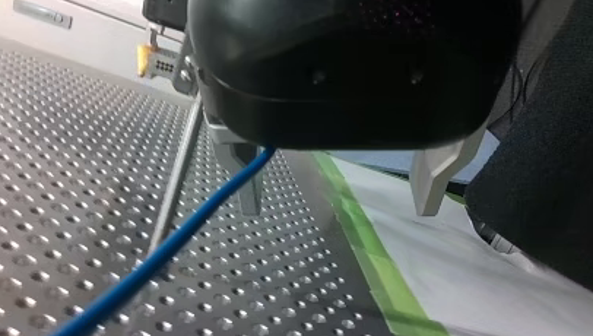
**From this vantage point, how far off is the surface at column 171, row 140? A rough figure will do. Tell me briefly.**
Looks like 47 cm.

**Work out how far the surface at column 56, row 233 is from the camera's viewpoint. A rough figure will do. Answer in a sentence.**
The depth is 25 cm.

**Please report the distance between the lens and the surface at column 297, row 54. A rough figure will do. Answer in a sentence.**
The surface at column 297, row 54 sits about 8 cm away.

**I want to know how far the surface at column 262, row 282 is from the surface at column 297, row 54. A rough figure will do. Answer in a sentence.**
I'd say 22 cm.

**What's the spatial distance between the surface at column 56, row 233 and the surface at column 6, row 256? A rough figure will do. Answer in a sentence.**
That's roughly 3 cm.

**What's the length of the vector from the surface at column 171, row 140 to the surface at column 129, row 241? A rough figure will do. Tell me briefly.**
About 22 cm apart.

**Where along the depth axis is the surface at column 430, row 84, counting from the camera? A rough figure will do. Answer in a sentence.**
The depth is 8 cm.

